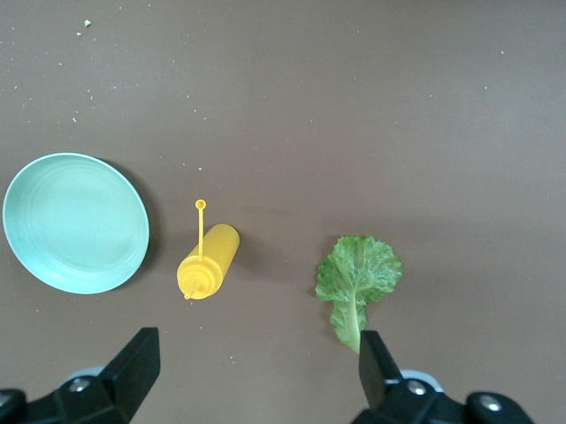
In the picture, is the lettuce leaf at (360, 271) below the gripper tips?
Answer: No.
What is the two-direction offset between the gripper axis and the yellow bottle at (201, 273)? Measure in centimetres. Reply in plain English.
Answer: The in-plane displacement from the gripper axis to the yellow bottle at (201, 273) amounts to 7.2 centimetres left and 2.1 centimetres down.
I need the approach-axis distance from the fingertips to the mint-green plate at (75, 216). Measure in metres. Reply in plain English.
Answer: Moving straight along its axis, the tool tip reaches the level of the mint-green plate at (75, 216) after 0.326 metres.
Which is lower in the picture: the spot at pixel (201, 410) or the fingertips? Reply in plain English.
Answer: In the picture, the spot at pixel (201, 410) appears lower than the fingertips.
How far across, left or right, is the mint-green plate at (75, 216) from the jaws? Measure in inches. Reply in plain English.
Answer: The side-to-side move that centers the gripper on the mint-green plate at (75, 216) is 11.2 inches left.
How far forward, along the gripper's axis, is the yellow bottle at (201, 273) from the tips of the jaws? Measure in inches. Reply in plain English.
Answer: The gripper's remaining advance to be level with the yellow bottle at (201, 273) is 7.0 inches.
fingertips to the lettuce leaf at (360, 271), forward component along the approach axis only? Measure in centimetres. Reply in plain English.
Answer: Counting only the direction the gripper points, the lettuce leaf at (360, 271) is ahead of the jaw tips by 31.2 centimetres.
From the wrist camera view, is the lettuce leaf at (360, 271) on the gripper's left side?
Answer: no
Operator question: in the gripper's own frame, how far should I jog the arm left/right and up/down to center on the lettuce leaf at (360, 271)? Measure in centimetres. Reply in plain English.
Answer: The alignment correction needed for the lettuce leaf at (360, 271) in the tool frame is 11.9 centimetres right and 5.9 centimetres down.
